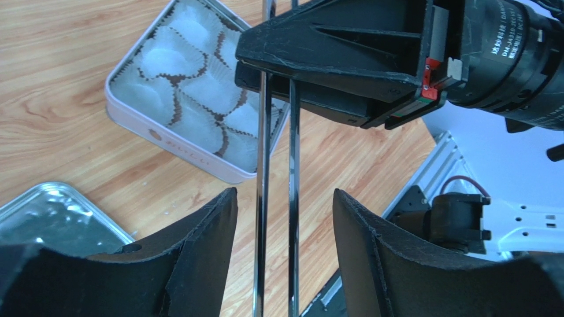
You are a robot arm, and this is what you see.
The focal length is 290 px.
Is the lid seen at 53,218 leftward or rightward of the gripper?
Left.
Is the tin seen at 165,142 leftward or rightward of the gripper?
Left.
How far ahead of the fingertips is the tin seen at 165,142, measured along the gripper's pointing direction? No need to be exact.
13 centimetres.
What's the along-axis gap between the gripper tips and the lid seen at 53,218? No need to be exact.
5 centimetres.
